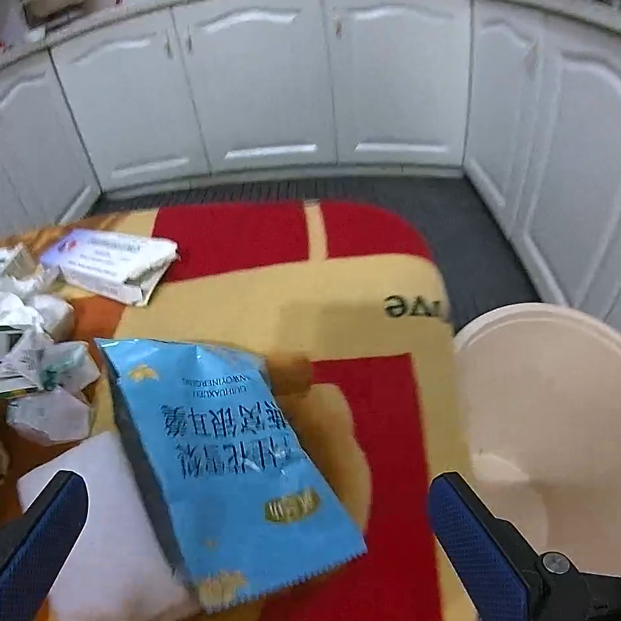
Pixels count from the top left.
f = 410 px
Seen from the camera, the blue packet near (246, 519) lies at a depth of 13.9 centimeters.
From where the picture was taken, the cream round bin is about 32.9 centimeters away.
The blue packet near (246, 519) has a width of 6.4 centimeters.
